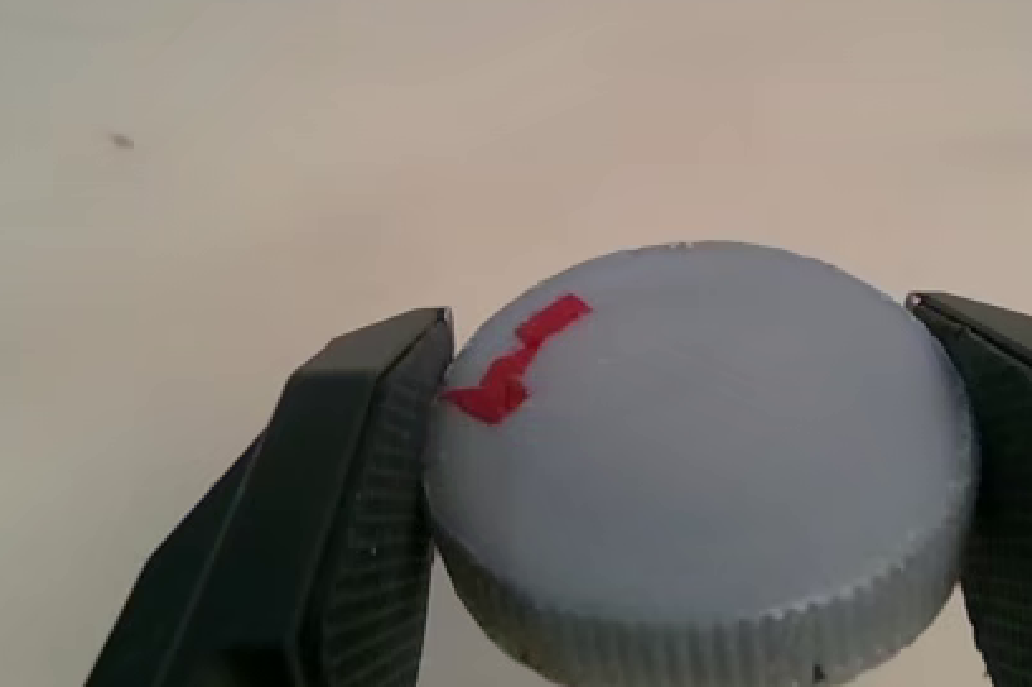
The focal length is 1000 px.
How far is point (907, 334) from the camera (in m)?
0.088
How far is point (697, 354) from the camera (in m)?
0.089
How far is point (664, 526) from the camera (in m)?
0.074
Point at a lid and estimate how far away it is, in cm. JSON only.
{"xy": [700, 465], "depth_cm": 7.8}
